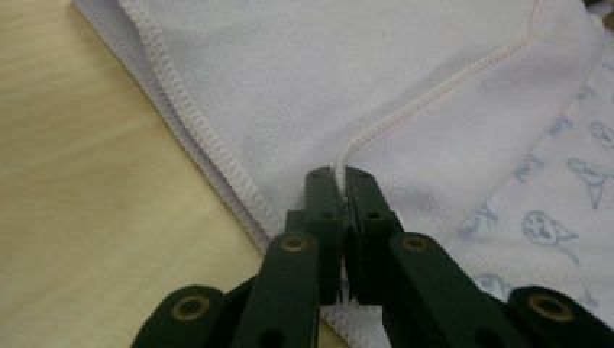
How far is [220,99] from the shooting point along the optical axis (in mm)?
136

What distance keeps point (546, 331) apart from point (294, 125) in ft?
0.373

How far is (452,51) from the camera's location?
0.654 feet

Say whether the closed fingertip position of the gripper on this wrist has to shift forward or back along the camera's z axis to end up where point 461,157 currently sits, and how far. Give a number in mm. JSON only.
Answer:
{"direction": "forward", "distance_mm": 46}

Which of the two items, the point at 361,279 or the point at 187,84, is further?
the point at 187,84

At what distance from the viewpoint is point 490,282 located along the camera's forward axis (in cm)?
13.7

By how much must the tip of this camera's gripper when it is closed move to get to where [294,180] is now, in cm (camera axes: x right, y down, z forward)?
(-1.5, -0.5, 1.2)

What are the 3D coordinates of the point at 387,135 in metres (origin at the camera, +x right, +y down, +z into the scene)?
(0.038, -0.018, 0.150)

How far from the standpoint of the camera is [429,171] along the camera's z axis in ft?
0.466

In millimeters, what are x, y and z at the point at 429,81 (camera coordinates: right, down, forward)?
(71, -53, 181)

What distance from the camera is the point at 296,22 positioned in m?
0.175

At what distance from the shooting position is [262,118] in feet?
0.459

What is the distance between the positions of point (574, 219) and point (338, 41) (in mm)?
166

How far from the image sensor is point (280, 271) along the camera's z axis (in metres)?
0.063

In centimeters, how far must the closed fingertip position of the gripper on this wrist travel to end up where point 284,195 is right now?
2.0

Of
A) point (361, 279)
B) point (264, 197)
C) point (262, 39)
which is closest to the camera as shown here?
point (361, 279)

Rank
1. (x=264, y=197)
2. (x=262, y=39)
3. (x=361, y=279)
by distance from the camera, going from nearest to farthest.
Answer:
(x=361, y=279) < (x=264, y=197) < (x=262, y=39)

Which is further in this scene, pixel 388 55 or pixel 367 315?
pixel 388 55

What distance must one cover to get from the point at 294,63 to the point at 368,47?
5.0 centimetres

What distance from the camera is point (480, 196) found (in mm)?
150

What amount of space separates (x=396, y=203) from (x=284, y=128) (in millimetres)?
58

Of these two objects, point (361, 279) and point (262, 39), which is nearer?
point (361, 279)

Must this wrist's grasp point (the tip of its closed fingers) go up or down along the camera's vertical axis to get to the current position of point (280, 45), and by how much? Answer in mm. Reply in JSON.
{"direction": "up", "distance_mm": 76}

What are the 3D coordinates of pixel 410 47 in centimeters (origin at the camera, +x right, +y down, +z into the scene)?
(6.4, -7.8, 19.3)

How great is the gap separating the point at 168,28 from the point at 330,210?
0.378 feet

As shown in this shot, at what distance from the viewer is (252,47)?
161mm

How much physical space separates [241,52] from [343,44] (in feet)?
0.201
